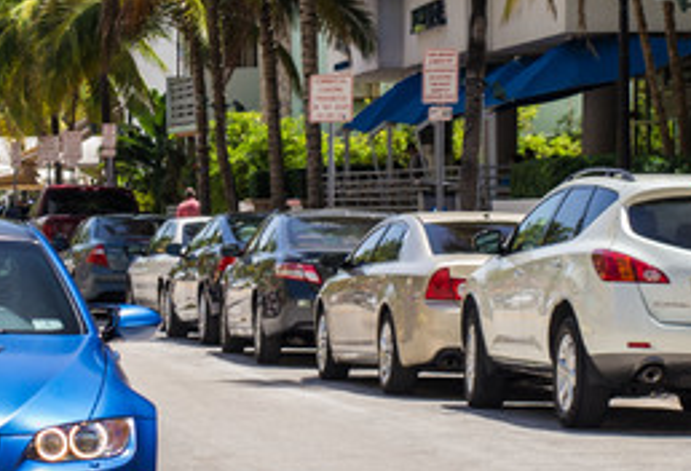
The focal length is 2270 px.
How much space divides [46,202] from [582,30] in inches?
407

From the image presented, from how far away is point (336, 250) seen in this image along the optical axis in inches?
906

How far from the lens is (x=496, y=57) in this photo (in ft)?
148

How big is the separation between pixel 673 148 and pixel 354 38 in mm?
12654

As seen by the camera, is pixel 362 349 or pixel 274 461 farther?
pixel 362 349

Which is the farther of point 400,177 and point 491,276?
point 400,177

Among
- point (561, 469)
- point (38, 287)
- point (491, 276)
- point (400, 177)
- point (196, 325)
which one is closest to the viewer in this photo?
point (38, 287)

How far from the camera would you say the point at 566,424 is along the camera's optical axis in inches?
653

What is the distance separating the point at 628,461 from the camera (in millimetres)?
14486

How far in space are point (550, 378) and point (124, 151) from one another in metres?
41.3

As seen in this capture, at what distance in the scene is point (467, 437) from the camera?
52.5 ft

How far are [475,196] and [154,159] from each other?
2933 cm

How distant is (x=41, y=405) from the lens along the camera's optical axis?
785 cm

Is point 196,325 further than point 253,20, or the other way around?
point 253,20

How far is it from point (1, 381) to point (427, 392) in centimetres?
1283

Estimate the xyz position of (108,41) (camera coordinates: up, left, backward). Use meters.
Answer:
(3.94, 4.80, -45.78)

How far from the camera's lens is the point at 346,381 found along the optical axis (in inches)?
855

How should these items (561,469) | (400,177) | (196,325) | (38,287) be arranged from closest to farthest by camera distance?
(38,287) → (561,469) → (196,325) → (400,177)

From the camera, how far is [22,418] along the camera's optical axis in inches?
305

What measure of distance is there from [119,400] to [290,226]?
15.4 metres

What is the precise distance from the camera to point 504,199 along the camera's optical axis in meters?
37.7

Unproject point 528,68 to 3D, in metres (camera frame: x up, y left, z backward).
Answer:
(2.77, -3.02, -37.84)

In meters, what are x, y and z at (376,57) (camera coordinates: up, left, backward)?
(4.00, -0.69, -51.11)
